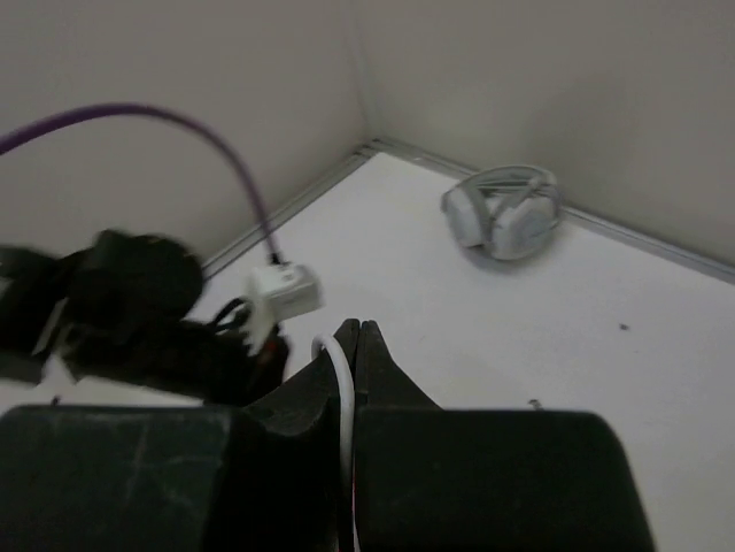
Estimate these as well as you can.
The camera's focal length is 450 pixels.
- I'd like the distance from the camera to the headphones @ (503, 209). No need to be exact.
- Approx. 64 centimeters.
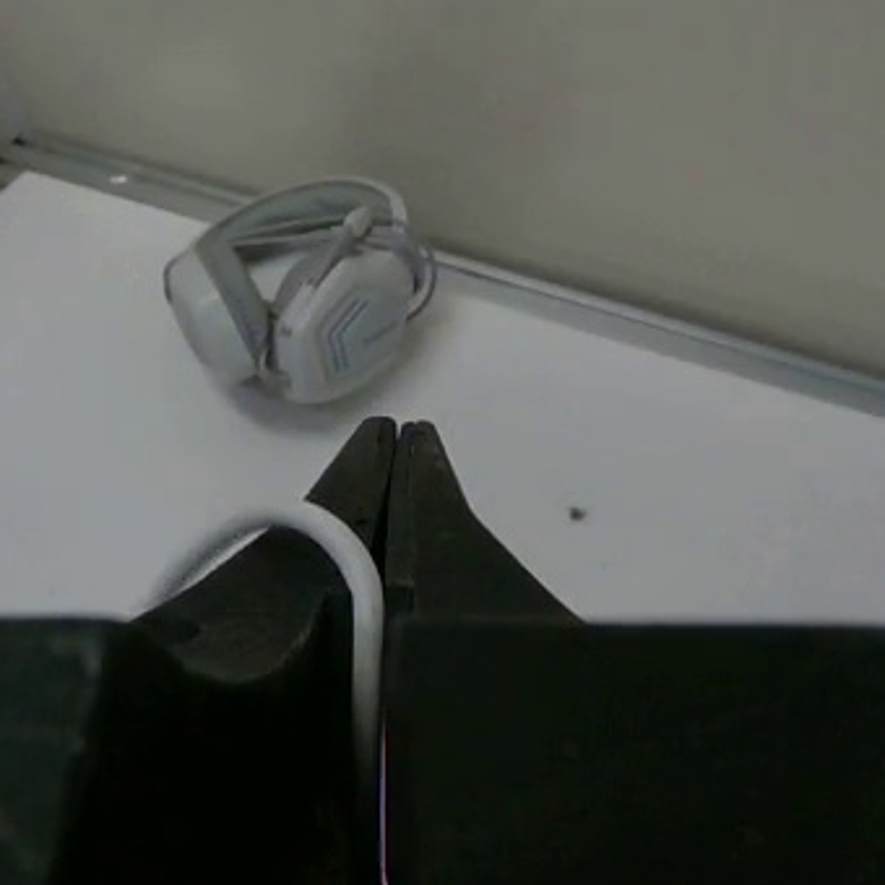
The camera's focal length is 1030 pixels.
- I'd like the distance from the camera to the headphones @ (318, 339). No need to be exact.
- Approx. 64 centimeters.
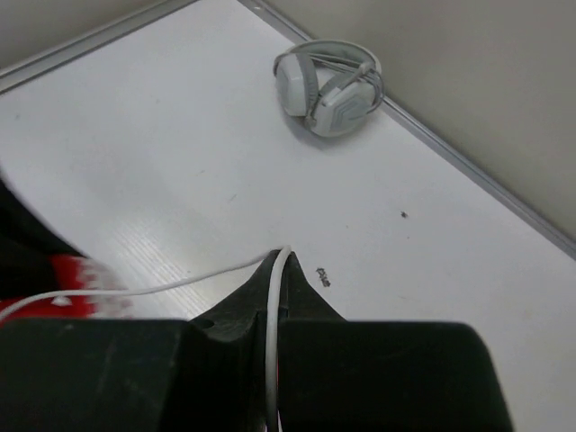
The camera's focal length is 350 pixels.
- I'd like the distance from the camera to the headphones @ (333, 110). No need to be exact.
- Approx. 52 centimeters.
